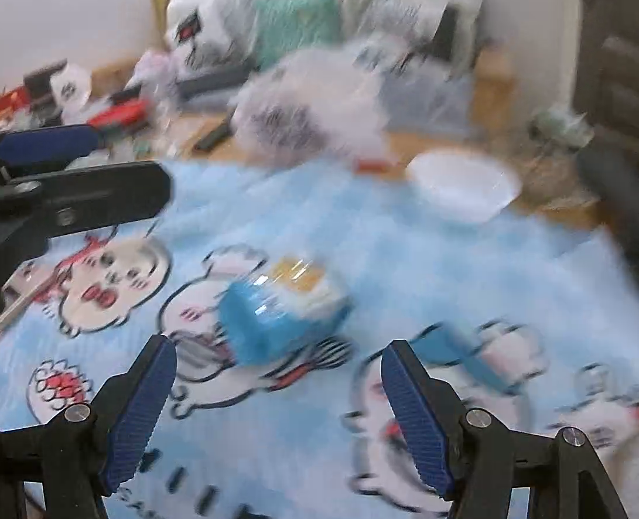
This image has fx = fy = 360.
(1) How much further from the lens than the point at column 570, row 184 is the point at column 527, row 25, in meters? Answer in JSON.
Solution: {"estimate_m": 0.724}
(2) The point at column 454, row 320 or the point at column 405, row 70, which one's closer? Answer in JSON.
Solution: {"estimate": "point at column 454, row 320"}
(3) Tell which is farther away: the point at column 473, row 380 or the point at column 553, row 300. Answer in JSON.
Solution: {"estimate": "point at column 553, row 300"}
(4) Tell me the distance between the camera and the point at column 30, row 95. (Unit: meters) Answer in JSON.
Solution: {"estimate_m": 0.497}
(5) How far is the point at column 527, row 25 located from the point at column 30, row 95, in meters? Answer in JSON.
Solution: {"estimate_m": 1.787}
